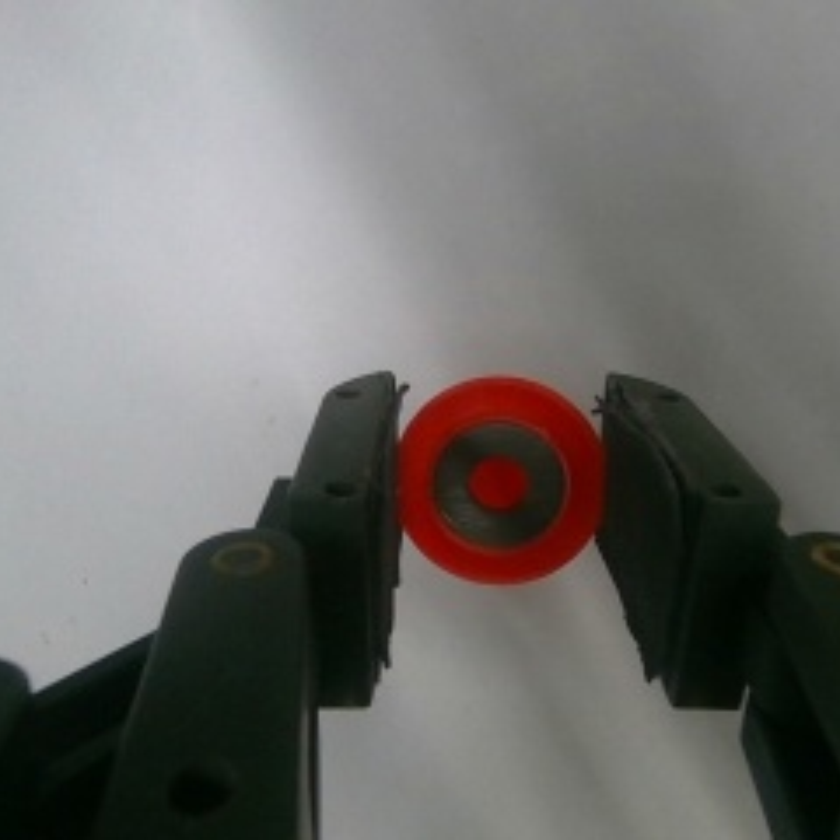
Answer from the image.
Q1. What width must the gripper clear to close on the red disc at (498, 400)?
A1. 23 mm

Q2. How far does the camera sit from the red disc at (498, 400)?
A2. 87 mm

